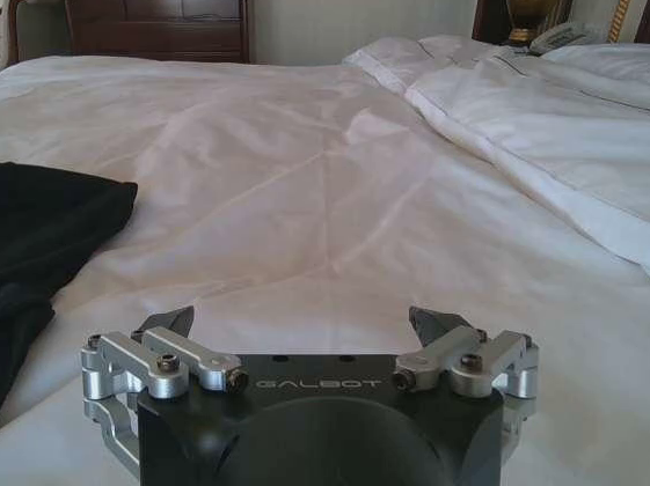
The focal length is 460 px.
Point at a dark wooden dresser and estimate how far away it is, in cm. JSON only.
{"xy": [155, 20], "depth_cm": 279.7}
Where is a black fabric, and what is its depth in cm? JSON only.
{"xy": [6, 232], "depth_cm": 45.4}
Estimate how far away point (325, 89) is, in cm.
99.9
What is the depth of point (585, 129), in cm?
49.0
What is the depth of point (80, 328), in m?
0.318
